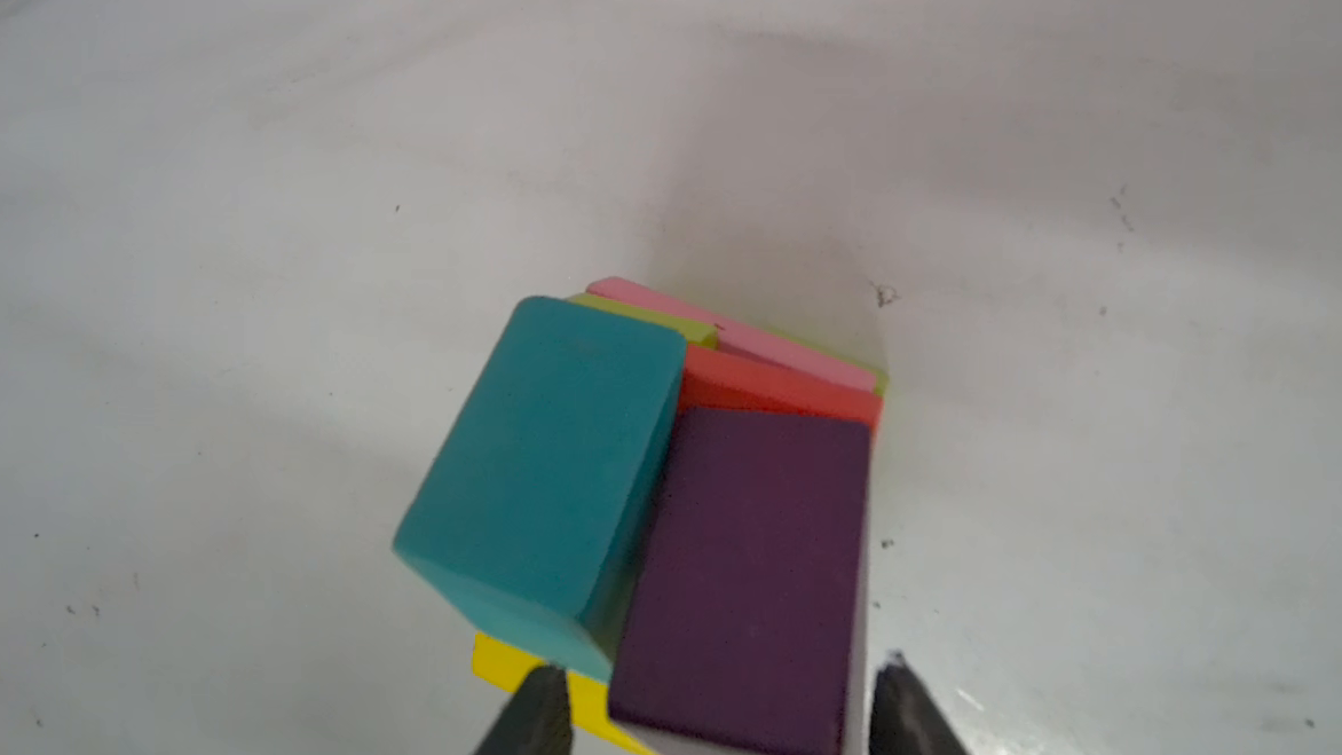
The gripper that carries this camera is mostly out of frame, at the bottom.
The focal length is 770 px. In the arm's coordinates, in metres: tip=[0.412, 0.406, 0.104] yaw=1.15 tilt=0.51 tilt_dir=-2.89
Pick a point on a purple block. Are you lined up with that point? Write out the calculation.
Purple block: pixel (736, 647)
Going straight down, the gripper lands at: (705, 710)
Offset right in the image ≈ 0.003 m
Offset up in the image ≈ 0.006 m
Image right, in the arm's axes = (cos(yaw), sin(yaw)) = (cos(1.15), sin(1.15)) = (0.408, 0.913)
Image up, in the arm's axes = (-sin(yaw), cos(yaw)) = (-0.913, 0.408)
Move = offset right * image right + offset up * image up = 0.003 * (0.408, 0.913) + 0.006 * (-0.913, 0.408) = (-0.004, 0.005) m
Target = tip + move = (0.412, 0.406) + (-0.004, 0.005) = (0.408, 0.411) m
Distance to move = sqrt((-0.004)^2 + 0.005^2) = 0.006 m
Lined up (within 0.02 m)? 0.006 < 0.02, so yes
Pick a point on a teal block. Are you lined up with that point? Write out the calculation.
Teal block: pixel (530, 504)
Going straight down, the gripper lands at: (705, 710)
Offset right in the image ≈ -0.027 m
Offset up in the image ≈ 0.019 m
Image right, in the arm's axes = (cos(yaw), sin(yaw)) = (cos(1.15), sin(1.15)) = (0.408, 0.913)
Image up, in the arm's axes = (-sin(yaw), cos(yaw)) = (-0.913, 0.408)
Move = offset right * image right + offset up * image up = -0.027 * (0.408, 0.913) + 0.019 * (-0.913, 0.408) = (-0.028, -0.017) m
Target = tip + move = (0.412, 0.406) + (-0.028, -0.017) = (0.384, 0.389) m
Distance to move = sqrt((-0.028)^2 + (-0.017)^2) = 0.033 m
Lined up (within 0.02 m)? 0.033 >= 0.02, so no
